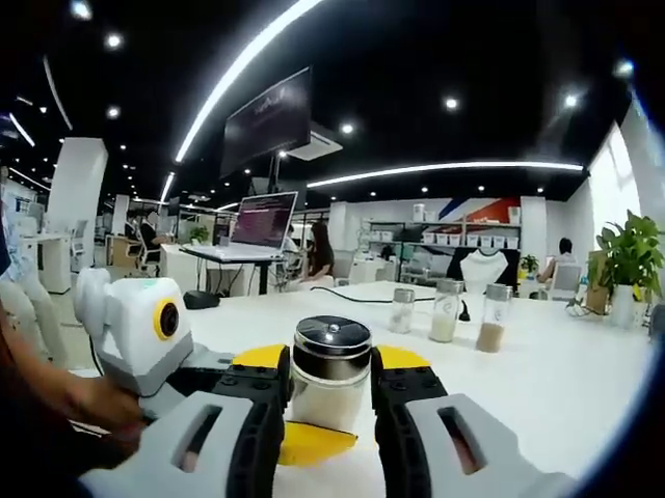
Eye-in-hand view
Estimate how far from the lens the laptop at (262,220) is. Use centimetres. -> Approximately 83.1 centimetres
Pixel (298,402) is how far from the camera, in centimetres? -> Approximately 9.5 centimetres
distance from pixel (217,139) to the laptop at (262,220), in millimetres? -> Approximately 3653 millimetres
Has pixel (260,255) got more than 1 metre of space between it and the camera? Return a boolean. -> False
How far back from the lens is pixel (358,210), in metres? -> Approximately 5.984 metres
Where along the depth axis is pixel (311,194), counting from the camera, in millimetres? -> Approximately 5928 millimetres
